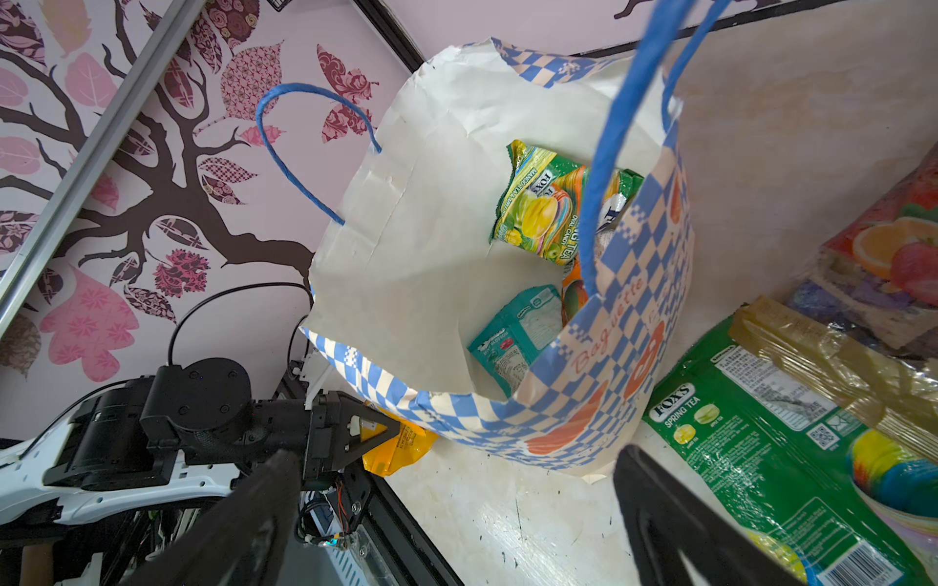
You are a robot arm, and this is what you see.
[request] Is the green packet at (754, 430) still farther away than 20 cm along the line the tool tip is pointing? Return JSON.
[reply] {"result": false}
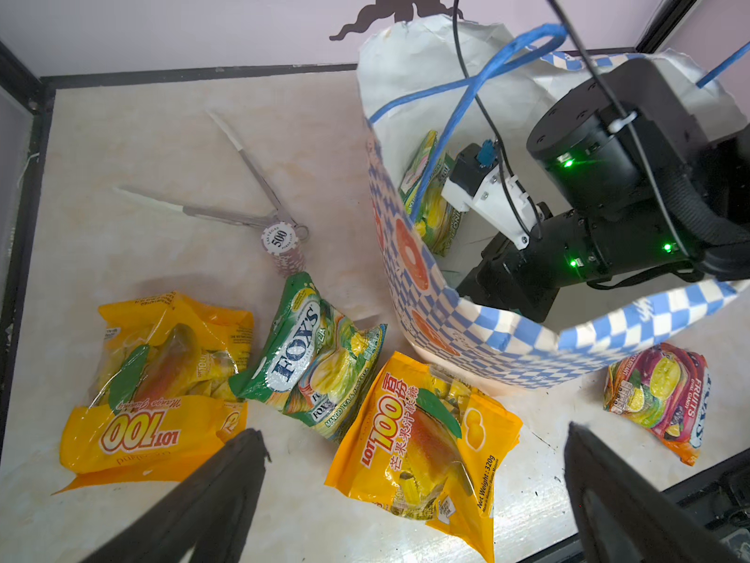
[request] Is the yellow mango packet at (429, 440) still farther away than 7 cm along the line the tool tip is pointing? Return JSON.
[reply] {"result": true}
